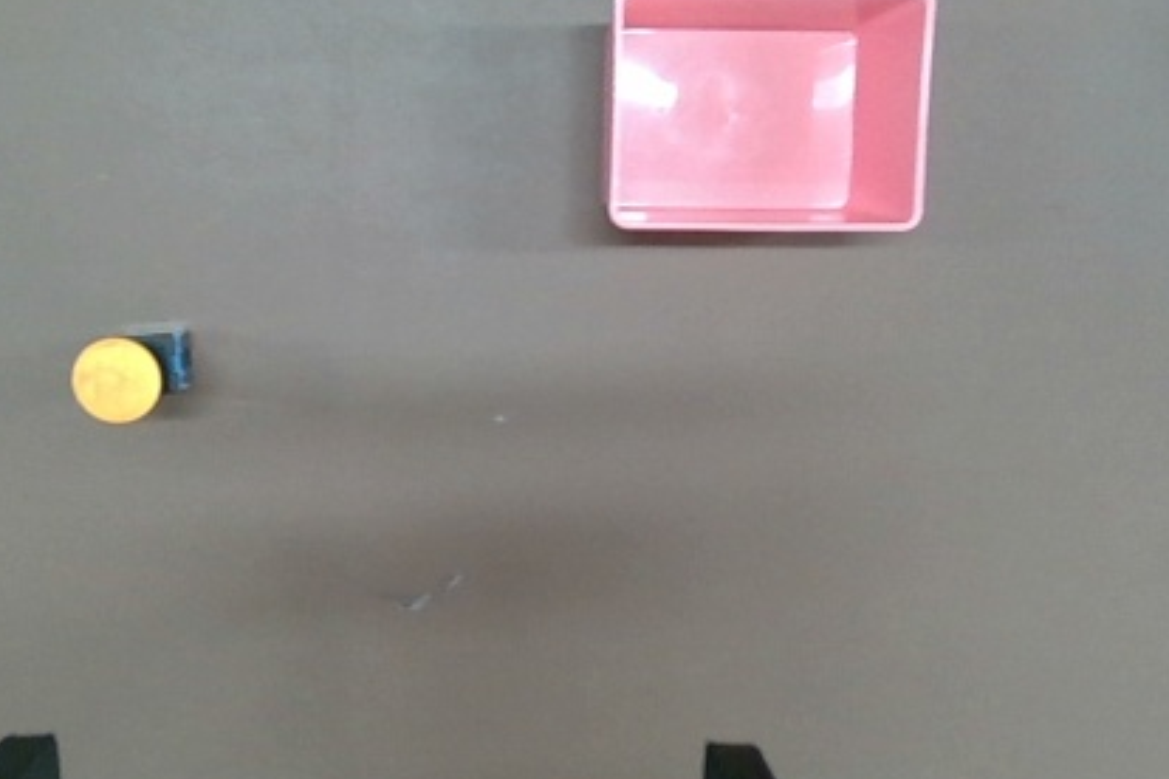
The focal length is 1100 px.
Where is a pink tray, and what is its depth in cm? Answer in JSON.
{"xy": [769, 103], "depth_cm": 55.8}
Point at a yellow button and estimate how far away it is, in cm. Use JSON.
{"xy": [114, 376], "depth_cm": 48.5}
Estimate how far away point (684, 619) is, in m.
0.598
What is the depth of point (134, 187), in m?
0.554
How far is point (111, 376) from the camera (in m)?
0.485
